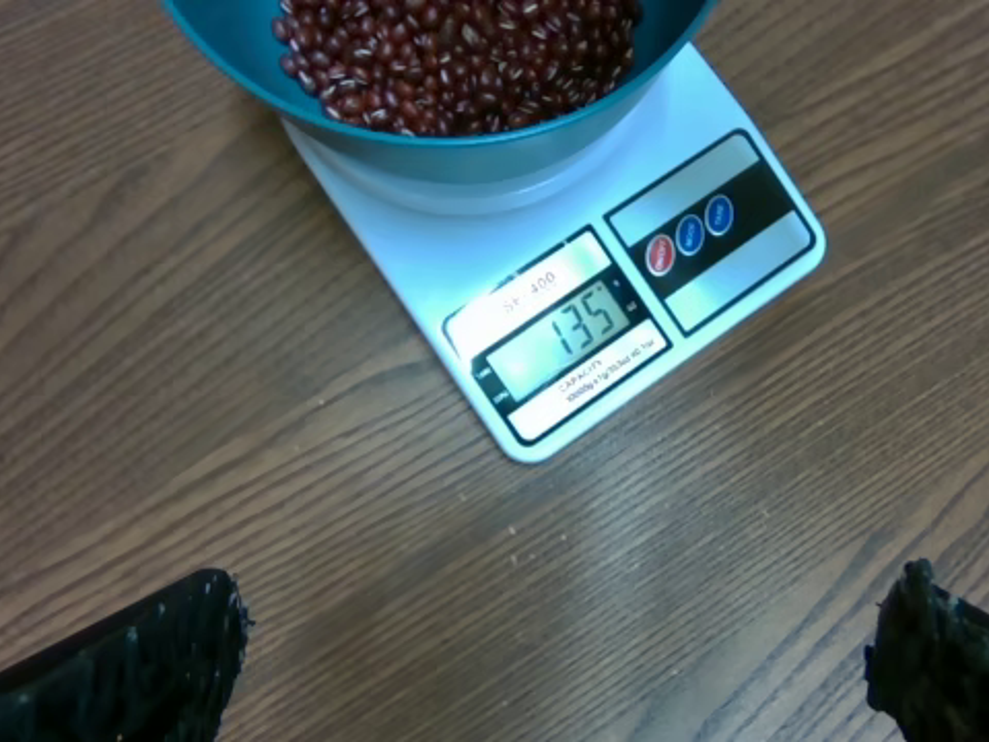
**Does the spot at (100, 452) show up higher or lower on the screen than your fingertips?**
The spot at (100, 452) is higher in the picture.

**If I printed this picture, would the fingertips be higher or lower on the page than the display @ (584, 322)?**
The fingertips are lower in the picture.

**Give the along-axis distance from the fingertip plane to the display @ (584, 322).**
That'd be 0.160 m.

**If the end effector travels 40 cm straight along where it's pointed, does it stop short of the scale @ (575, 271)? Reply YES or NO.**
NO

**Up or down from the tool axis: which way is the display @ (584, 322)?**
Go down.

